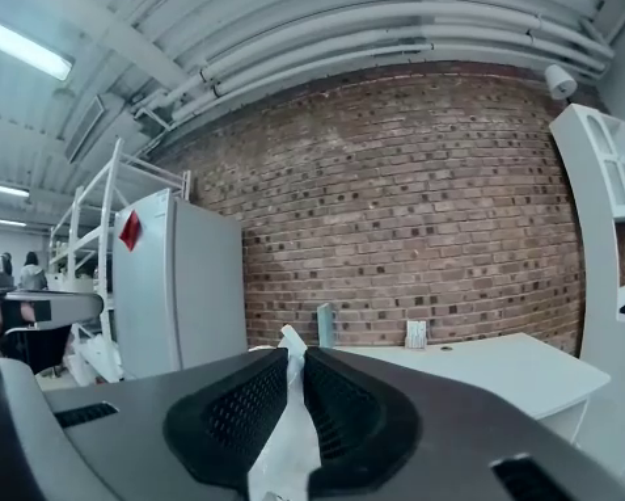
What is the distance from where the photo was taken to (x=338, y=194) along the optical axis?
106.1 centimetres

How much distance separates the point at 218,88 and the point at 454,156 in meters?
1.562

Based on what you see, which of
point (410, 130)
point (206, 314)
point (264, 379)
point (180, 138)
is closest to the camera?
point (264, 379)

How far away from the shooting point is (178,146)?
148.2 centimetres

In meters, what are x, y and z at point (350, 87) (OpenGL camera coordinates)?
(0.261, 1.076, -1.085)

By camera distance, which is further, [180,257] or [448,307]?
[448,307]

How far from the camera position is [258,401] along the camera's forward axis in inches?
2.99

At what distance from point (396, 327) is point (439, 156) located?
932 millimetres

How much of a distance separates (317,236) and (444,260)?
66.9 cm

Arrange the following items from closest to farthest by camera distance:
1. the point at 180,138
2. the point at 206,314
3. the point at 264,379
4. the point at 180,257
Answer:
1. the point at 264,379
2. the point at 180,257
3. the point at 206,314
4. the point at 180,138

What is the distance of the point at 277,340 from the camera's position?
3.586 feet

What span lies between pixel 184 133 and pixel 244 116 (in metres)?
0.702

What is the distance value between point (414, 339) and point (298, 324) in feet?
1.997

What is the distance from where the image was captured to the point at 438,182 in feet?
3.026

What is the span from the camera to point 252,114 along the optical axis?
126.7cm

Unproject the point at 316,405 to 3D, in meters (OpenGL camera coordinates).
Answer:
(0.003, -0.084, -0.092)

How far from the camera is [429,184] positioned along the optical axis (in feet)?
3.066

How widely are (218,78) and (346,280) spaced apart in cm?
156.9

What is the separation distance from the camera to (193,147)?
1.415 m

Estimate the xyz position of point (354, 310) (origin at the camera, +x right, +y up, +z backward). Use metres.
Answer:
(0.218, -0.308, -0.996)

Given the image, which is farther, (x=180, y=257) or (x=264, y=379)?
(x=180, y=257)

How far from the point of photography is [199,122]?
1421 mm

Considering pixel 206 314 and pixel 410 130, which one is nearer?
pixel 206 314
